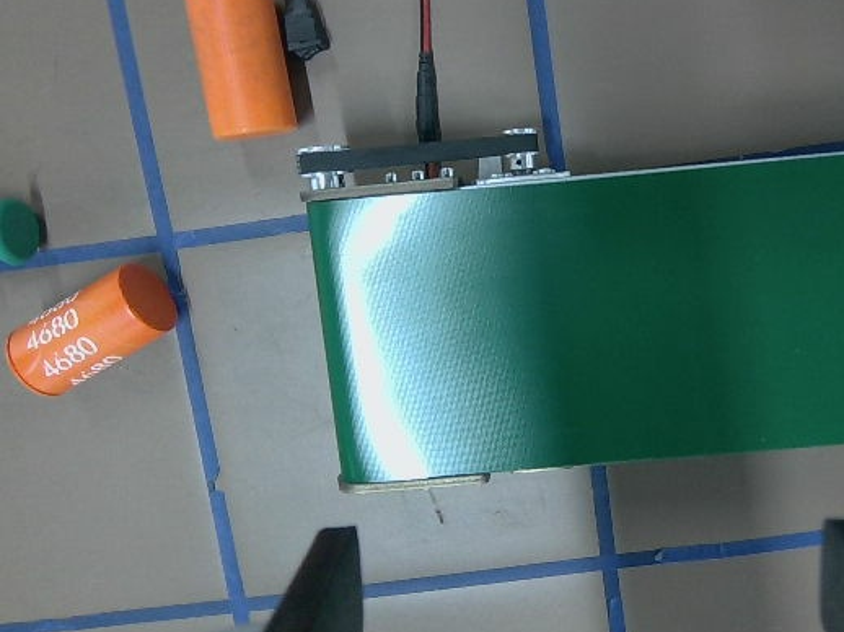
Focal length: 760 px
1. left/right distance from the fingertips to the green-capped button
A rough figure will do.
About 31 centimeters to the left, I think.
2. Right or left: which way to slide the gripper toward the plain orange cylinder at (233, 21)?
Left, that's it.
3. Give the along-axis distance from the fingertip plane to the green-capped button. A rough figure will do.
That'd be 28 centimeters.
4. How far in the gripper's pointing direction does the plain orange cylinder at (233, 21) lie beyond the fingertips? A rough figure will do.
25 centimeters along the approach axis.
